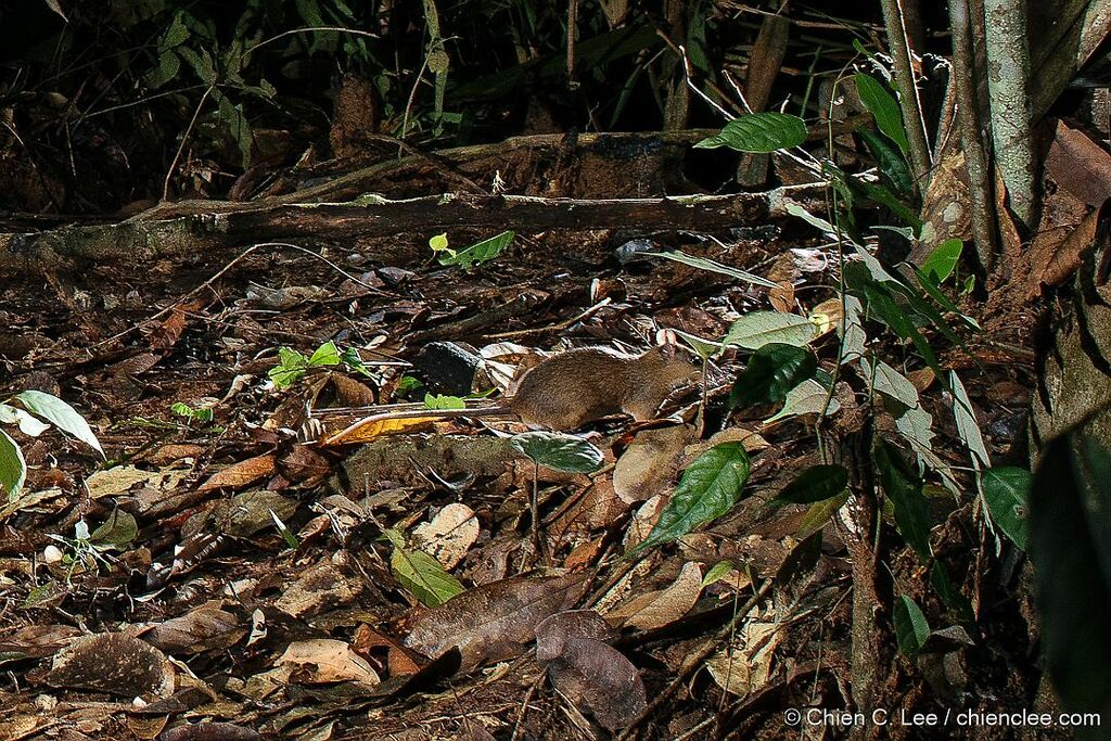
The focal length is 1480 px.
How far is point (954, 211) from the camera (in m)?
1.159
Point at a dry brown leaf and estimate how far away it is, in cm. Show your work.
Location: (494, 616)
Opposite edges: (407, 646), (583, 586)
Size in pixels = sqrt((583 - 407)**2 + (646 - 586)**2) = 186 px
Physical size ~ 14.1 cm
Depth = focal length * physical size / size in pixels = 1480 * 14.1 / 186 = 112.2 cm
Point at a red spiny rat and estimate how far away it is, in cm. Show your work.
Location: (582, 387)
Opposite edges: (337, 434), (698, 371)
Size in pixels = sqrt((698 - 337)**2 + (434 - 371)**2) = 366 px
Physical size ~ 33.2 cm
Depth = focal length * physical size / size in pixels = 1480 * 33.2 / 366 = 134.3 cm
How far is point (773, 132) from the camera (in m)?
0.907
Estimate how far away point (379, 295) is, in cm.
174.3
